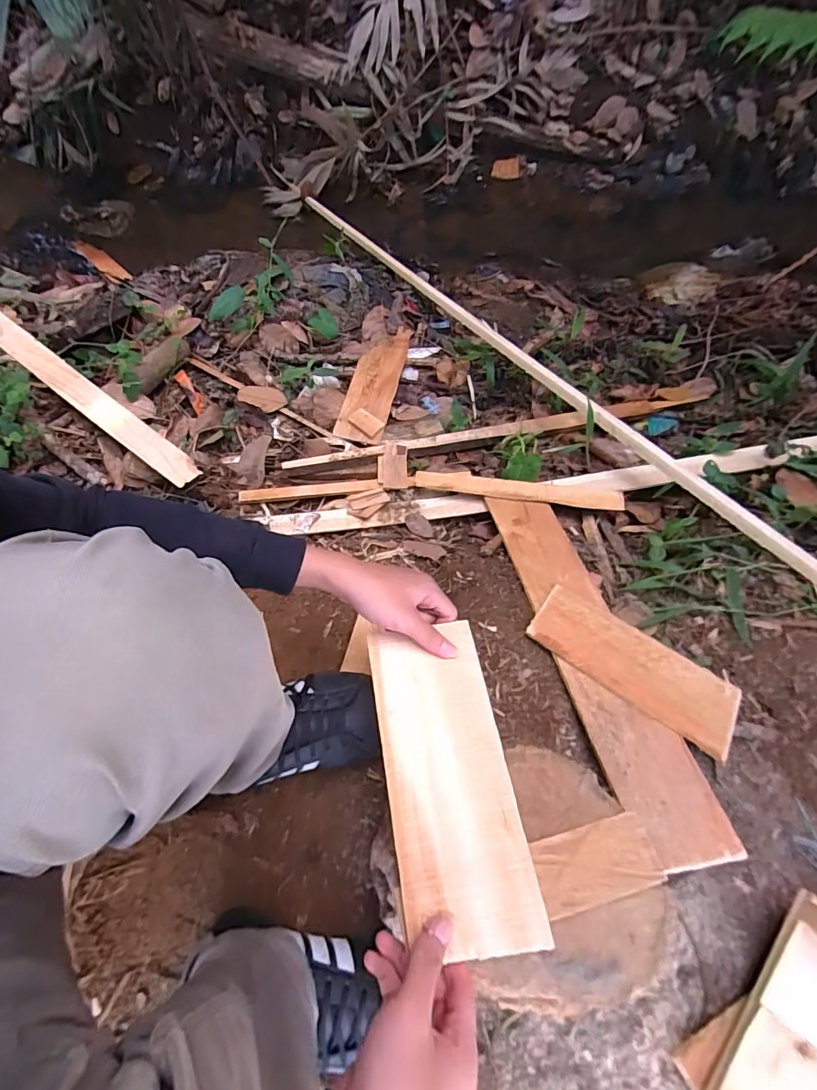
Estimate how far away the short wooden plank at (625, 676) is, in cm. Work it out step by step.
Edges: (541, 604), (733, 729)
True size ≈ 30.0 cm
Apparent size = √((733 − 541)² + (729 − 604)²) = 229 px
Focal length ≈ 470 px
Depth = focal length × true size ÷ apparent size = 470 × 30.0 ÷ 229 = 61.6 cm
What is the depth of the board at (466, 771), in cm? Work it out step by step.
Edges: (447, 624), (494, 959)
True size ≈ 29.7 cm
Apparent size = √((494 − 447)² + (959 − 624)²) = 338 px
Depth = focal length × true size ÷ apparent size = 470 × 29.7 ÷ 338 = 41.3 cm
